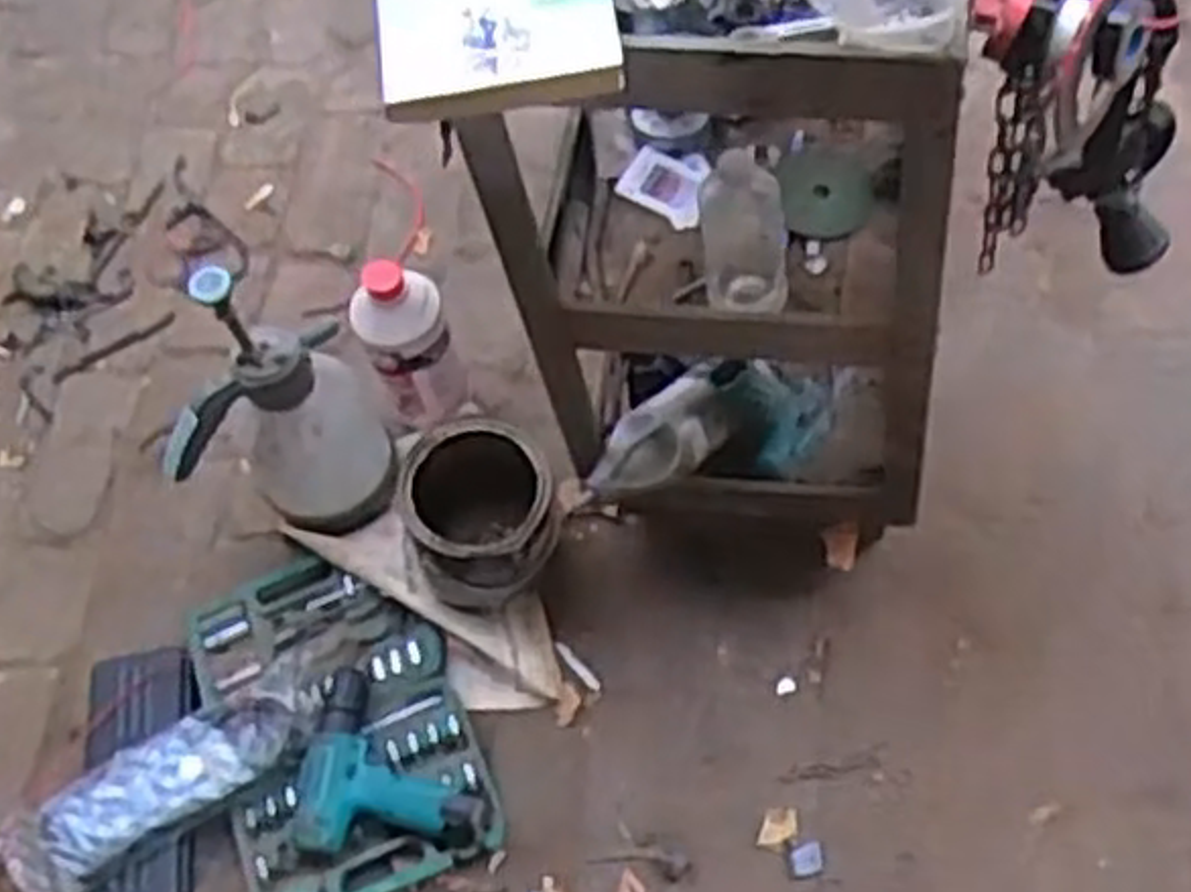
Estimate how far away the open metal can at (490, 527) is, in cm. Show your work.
Edge pixels: (480, 419), (480, 612)
Real span ~ 19.3 cm
Span in the image = 612 - 419 = 193 px
Focal length ~ 1360 px
Distance from the camera = focal length * real span / span in the image = 1360 * 19.3 / 193 = 136.0 cm
